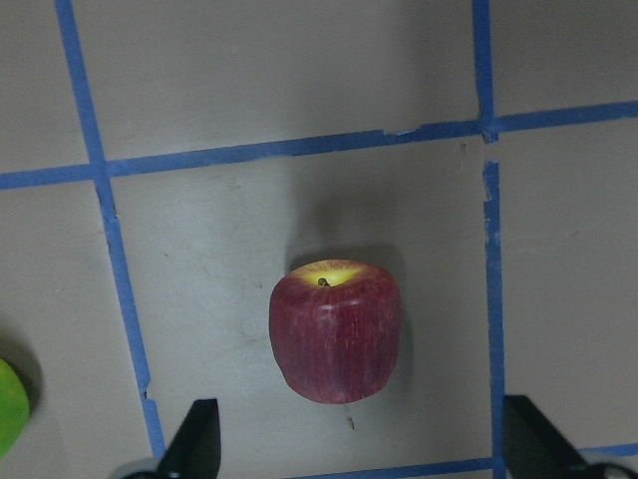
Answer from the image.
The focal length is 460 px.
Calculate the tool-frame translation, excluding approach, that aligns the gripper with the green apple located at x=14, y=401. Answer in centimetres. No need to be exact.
21 to the left; 6 down

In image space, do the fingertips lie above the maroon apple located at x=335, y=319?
no

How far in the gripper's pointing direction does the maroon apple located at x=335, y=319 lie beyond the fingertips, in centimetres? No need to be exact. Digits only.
7

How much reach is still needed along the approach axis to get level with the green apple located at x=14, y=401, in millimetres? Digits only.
128

